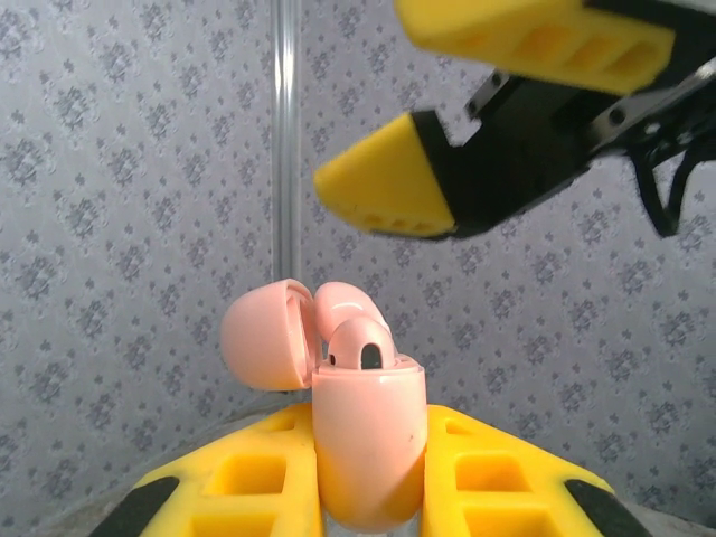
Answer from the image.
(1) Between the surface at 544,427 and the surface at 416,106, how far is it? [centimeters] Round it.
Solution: about 55 centimeters
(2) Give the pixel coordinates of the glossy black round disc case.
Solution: I don't see the glossy black round disc case anywhere in the frame.
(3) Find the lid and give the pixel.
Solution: 266,336
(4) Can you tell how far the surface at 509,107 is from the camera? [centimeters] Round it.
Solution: about 18 centimeters
